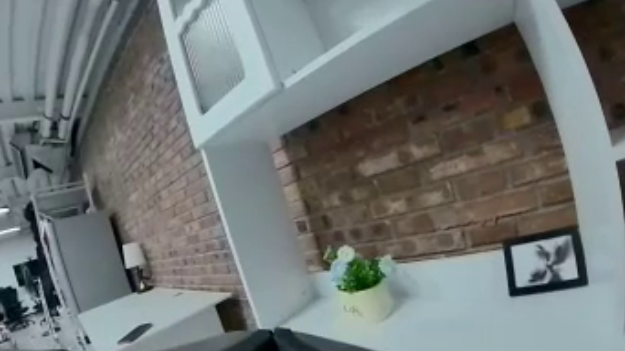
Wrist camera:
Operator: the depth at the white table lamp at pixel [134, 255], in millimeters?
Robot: 1891mm
